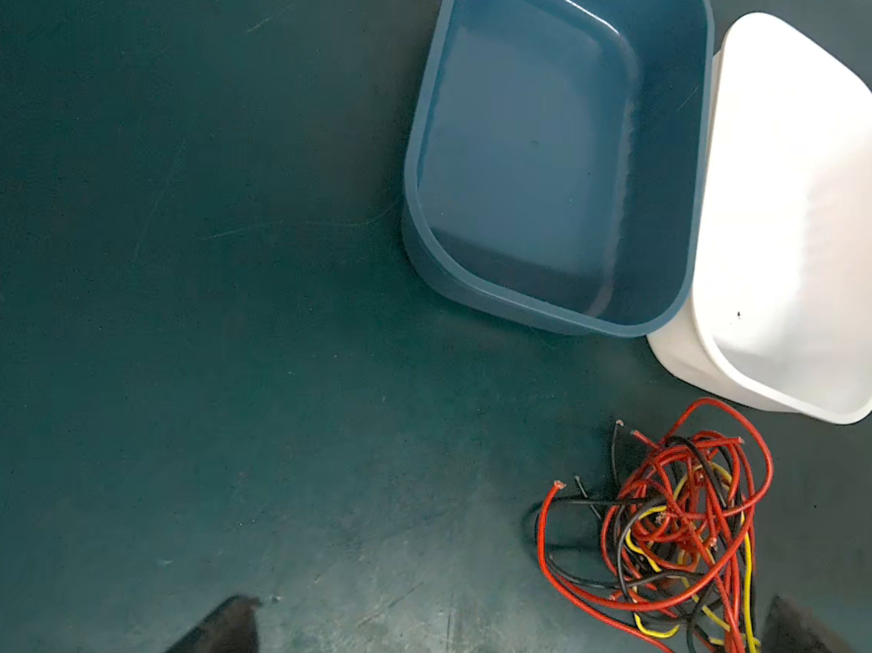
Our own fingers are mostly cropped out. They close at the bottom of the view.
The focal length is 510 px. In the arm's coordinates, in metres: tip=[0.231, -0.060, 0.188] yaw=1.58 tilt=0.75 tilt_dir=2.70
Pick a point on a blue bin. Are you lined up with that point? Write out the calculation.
Blue bin: at (557, 145)
Going straight down, the gripper lands at: (363, 517)
Error right in the image ≈ 0.113 m
Error up in the image ≈ 0.214 m
Image right, in the arm's axes = (cos(yaw), sin(yaw)) = (cos(1.58), sin(1.58)) = (-0.009, 1.000)
Image up, in the arm's axes = (-sin(yaw), cos(yaw)) = (-1.000, -0.009)
Move = error right × image right + error up × image up = 0.113 × (-0.009, 1.000) + 0.214 × (-1.000, -0.009) = (-0.215, 0.111) m
Target = tip + move = (0.231, -0.060) + (-0.215, 0.111) = (0.016, 0.051) m
Distance to move = √((-0.215)² + 0.111²) = 0.242 m
Lined up (within 0.02 m)? 0.242 ≥ 0.02, so no
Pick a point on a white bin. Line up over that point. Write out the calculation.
White bin: at (776, 336)
Going straight down, the gripper lands at: (363, 517)
Error right in the image ≈ 0.299 m
Error up in the image ≈ 0.109 m
Image right, in the arm's axes = (cos(yaw), sin(yaw)) = (cos(1.58), sin(1.58)) = (-0.009, 1.000)
Image up, in the arm's axes = (-sin(yaw), cos(yaw)) = (-1.000, -0.009)
Move = error right × image right + error up × image up = 0.299 × (-0.009, 1.000) + 0.109 × (-1.000, -0.009) = (-0.112, 0.298) m
Target = tip + move = (0.231, -0.060) + (-0.112, 0.298) = (0.119, 0.238) m
Distance to move = √((-0.112)² + 0.298²) = 0.318 m
Already lined up (within 0.02 m)? 0.318 ≥ 0.02, so no
